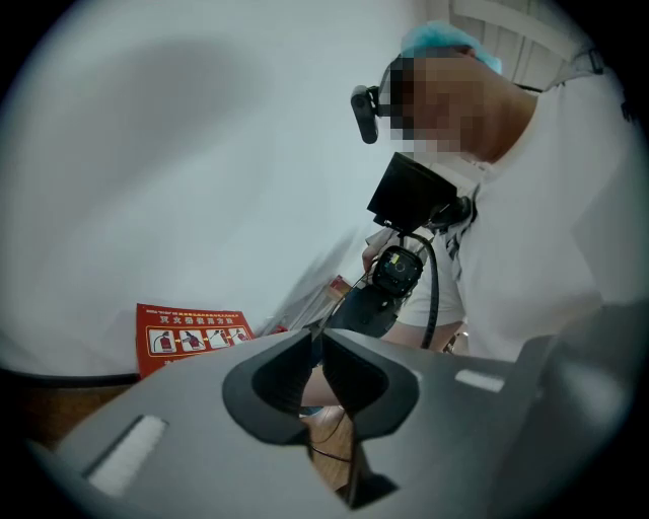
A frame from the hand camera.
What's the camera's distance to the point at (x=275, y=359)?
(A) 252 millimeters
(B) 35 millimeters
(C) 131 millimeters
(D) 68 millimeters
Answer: (D) 68 millimeters
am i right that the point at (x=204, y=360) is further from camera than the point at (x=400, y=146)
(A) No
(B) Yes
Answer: (A) No
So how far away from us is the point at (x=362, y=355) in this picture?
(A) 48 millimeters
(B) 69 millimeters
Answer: (B) 69 millimeters
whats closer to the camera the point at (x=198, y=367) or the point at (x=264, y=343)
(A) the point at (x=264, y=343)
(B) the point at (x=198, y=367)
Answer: (B) the point at (x=198, y=367)
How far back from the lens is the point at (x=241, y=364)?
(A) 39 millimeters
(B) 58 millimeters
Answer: (B) 58 millimeters
